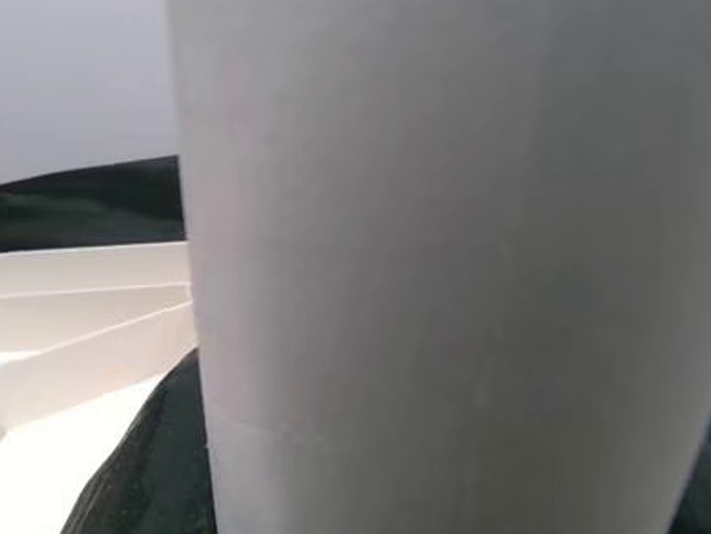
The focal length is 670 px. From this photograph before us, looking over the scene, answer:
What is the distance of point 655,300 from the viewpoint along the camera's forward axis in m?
0.052

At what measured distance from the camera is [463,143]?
0.149 ft

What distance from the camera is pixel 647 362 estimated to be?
55 mm

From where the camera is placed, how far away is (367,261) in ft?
0.162

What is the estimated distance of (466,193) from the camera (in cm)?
4.7

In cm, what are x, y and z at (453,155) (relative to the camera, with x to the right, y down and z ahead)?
(0.7, -0.8, 4.6)

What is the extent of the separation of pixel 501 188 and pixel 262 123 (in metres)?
0.018

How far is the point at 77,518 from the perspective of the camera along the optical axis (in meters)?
0.059

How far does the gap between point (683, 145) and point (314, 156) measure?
0.026 m

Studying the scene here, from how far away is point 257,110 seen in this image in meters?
0.049

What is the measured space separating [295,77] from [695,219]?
3.1 cm

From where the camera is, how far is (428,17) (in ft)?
0.140

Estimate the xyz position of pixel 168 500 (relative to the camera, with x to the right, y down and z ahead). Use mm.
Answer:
(-17, 21, 59)

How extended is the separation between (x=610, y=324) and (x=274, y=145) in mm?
29

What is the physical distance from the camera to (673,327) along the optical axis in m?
0.054

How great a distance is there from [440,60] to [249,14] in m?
0.014

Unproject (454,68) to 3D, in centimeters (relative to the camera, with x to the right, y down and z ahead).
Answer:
(0.6, -1.3, 4.4)
